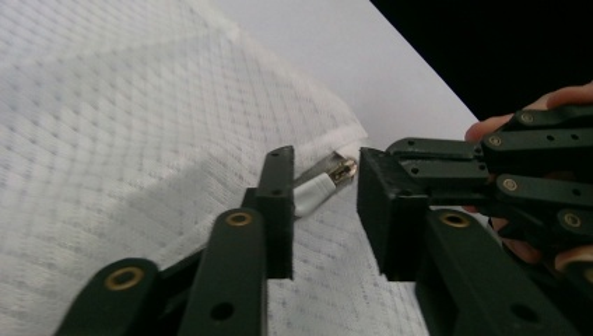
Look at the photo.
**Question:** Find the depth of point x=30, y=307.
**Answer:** About 0.092 metres.

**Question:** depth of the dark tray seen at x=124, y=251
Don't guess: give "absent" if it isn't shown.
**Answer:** absent

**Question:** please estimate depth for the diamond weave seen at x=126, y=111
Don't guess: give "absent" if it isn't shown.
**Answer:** About 0.135 metres.

